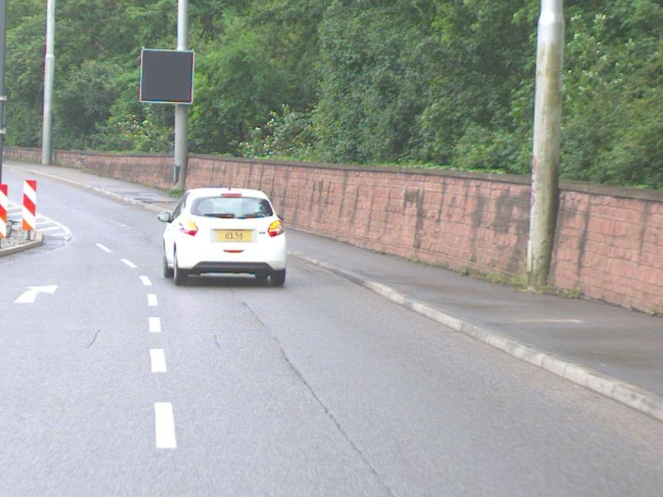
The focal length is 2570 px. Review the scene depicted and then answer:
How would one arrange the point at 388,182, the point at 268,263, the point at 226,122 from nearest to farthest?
the point at 268,263
the point at 388,182
the point at 226,122

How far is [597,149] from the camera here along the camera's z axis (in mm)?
38397

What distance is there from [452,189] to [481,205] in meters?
2.79

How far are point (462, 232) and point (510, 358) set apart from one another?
20506 mm

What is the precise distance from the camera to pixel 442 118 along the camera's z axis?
5077 cm

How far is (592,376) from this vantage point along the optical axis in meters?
20.2

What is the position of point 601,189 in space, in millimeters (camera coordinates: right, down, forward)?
(3604, -791, 34422)

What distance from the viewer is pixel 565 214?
3586 centimetres

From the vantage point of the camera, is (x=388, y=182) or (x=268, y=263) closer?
(x=268, y=263)

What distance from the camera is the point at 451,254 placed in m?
44.6

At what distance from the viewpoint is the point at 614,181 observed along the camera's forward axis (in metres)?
37.3

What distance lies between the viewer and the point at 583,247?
35298 millimetres

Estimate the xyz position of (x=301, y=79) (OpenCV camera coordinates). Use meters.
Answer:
(-0.95, -5.20, 79.49)

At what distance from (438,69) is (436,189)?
9431mm

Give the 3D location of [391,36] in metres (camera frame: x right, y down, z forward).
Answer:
(1.34, -4.77, 58.15)

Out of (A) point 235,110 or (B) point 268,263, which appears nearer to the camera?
(B) point 268,263

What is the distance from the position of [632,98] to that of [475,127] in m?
12.6

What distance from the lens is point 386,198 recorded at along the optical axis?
5084cm

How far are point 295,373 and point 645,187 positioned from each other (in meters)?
14.2

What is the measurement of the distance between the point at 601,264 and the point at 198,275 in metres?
6.90

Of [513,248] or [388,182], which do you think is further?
[388,182]

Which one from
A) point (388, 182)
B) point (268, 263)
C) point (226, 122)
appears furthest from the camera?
point (226, 122)

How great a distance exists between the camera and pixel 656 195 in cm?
3116
